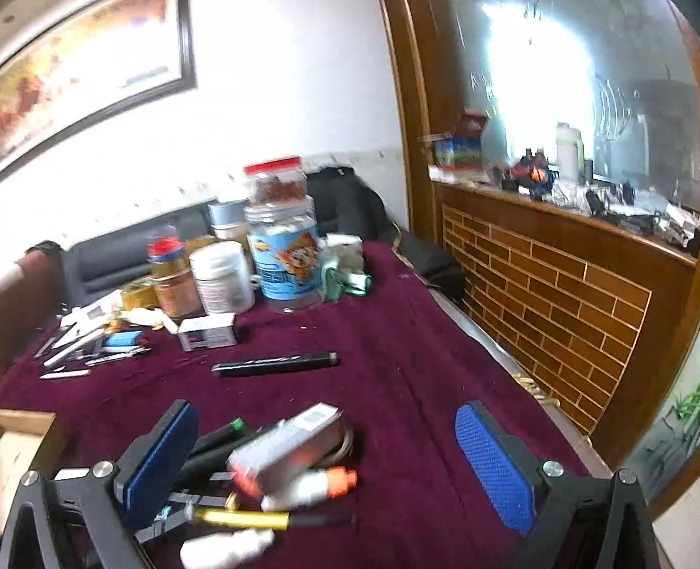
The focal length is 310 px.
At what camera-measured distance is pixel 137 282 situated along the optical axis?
56.1 centimetres

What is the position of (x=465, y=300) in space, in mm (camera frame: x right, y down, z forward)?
(490, 62, 1243)

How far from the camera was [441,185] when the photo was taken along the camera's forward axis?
4.236ft

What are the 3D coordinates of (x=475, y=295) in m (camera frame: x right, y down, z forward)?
(0.502, 0.035, 1.156)

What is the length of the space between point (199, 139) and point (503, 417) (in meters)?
1.787

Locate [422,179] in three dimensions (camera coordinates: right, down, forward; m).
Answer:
(0.395, -0.574, 1.575)

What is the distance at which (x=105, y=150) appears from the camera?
1.231 m

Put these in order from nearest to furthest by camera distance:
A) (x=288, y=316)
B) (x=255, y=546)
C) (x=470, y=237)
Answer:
(x=255, y=546) < (x=288, y=316) < (x=470, y=237)

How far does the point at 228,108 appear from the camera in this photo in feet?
4.622

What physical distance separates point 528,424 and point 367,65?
6.418 ft

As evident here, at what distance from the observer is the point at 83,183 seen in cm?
123.8

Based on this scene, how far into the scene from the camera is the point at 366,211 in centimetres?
157.7

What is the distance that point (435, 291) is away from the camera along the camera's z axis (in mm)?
481

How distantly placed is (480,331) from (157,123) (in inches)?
71.56

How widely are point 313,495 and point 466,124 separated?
1248mm

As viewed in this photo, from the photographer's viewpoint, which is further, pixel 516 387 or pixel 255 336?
pixel 255 336

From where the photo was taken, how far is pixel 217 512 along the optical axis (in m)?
0.166

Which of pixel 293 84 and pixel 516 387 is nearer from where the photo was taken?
pixel 516 387

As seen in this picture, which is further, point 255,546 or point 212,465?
point 212,465

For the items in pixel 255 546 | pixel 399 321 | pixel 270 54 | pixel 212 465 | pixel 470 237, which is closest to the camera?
pixel 255 546

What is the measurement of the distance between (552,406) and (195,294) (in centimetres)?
54.6

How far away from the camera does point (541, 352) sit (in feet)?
2.744

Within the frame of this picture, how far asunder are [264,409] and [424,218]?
1481 millimetres
